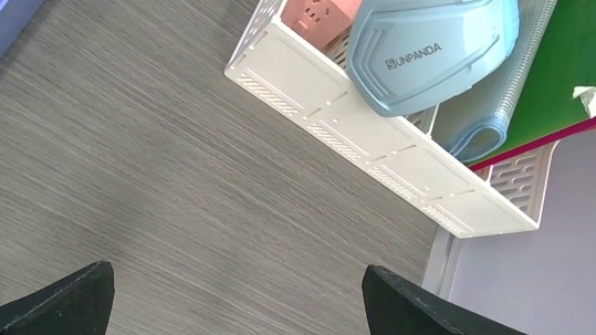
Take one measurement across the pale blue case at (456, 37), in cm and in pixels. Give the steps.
Actual span ~ 10.1 cm
Edge pixels: (349, 37), (516, 37)
Span in pixels = 516 - 349 = 167 px
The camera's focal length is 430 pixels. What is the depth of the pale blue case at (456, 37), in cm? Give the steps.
Depth = focal length * actual span / span in pixels = 430 * 10.1 / 167 = 26.0 cm
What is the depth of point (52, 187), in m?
0.31
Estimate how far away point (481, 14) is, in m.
0.24
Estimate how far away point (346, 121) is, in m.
0.38
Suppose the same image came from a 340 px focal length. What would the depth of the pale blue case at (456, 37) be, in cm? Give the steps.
Depth = focal length * actual span / span in pixels = 340 * 10.1 / 167 = 20.6 cm
